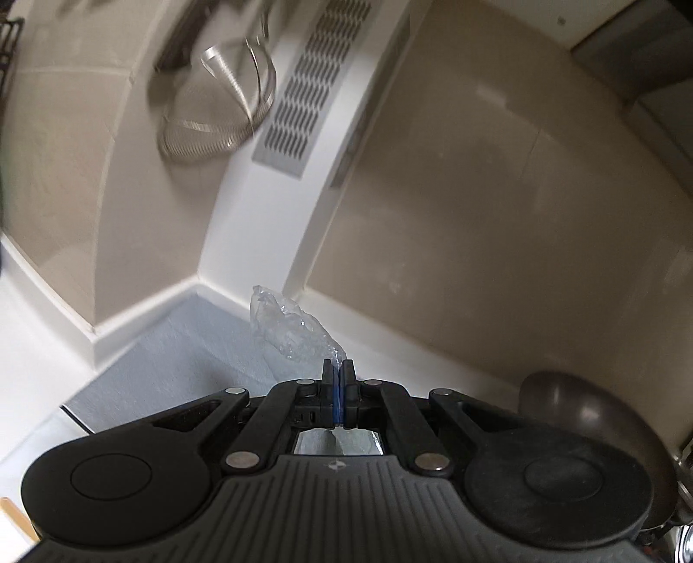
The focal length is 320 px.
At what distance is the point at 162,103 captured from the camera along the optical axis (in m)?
0.243

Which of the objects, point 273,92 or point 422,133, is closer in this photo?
point 273,92

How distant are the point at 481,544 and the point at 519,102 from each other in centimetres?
62.0

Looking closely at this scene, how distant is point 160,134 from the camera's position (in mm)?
268

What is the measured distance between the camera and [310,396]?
0.355 ft

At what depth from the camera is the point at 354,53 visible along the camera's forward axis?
35.0 cm

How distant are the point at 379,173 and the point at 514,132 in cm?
25.8

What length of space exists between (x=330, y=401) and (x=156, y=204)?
1.079 feet

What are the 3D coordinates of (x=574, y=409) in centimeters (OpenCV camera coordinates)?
(39.5, 20.5, 42.2)

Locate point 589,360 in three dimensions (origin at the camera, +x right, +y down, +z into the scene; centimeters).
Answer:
(54.8, 15.8, 55.6)

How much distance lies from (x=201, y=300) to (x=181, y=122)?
283 mm

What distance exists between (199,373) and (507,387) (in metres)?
0.579

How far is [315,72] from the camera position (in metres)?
0.367

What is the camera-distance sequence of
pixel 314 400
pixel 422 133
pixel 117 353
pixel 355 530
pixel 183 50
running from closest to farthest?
1. pixel 355 530
2. pixel 314 400
3. pixel 183 50
4. pixel 117 353
5. pixel 422 133

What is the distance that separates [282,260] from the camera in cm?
46.2

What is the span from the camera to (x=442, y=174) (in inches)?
20.23

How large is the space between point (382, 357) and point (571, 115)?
59.7 centimetres

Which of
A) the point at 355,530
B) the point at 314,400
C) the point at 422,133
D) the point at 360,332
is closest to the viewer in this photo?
the point at 355,530

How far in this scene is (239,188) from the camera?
43.6 centimetres

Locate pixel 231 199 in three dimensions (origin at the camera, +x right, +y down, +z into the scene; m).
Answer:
(-0.162, -0.132, 0.444)

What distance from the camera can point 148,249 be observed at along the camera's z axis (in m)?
0.343

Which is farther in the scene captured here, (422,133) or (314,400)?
(422,133)

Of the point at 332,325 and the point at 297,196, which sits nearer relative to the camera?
the point at 297,196
